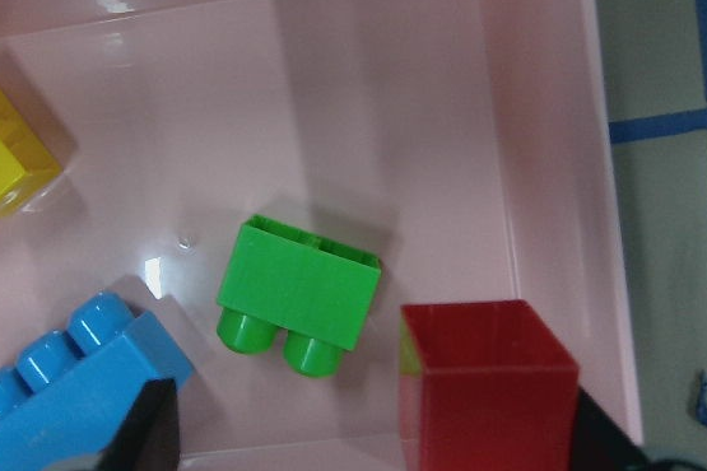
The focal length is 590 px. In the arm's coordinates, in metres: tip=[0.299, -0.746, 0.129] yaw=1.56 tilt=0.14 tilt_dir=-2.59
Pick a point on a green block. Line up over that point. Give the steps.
Green block: at (297, 290)
Where the gripper would land: (356, 311)
Gap right in the picture: about -0.025 m
Gap up in the picture: about 0.010 m
Picture right, in the arm's axes = (cos(yaw), sin(yaw)) = (cos(1.56), sin(1.56)) = (0.011, 1.000)
Picture up, in the arm's axes = (-sin(yaw), cos(yaw)) = (-1.000, 0.011)
Move = gap right * picture right + gap up * picture up = -0.025 * (0.011, 1.000) + 0.010 * (-1.000, 0.011) = (-0.010, -0.025) m
New position = tip + move = (0.299, -0.746) + (-0.010, -0.025) = (0.289, -0.771) m
Length of the move = sqrt((-0.010)^2 + (-0.025)^2) = 0.027 m
Already lined up (within 0.02 m)? 0.027 >= 0.02, so no
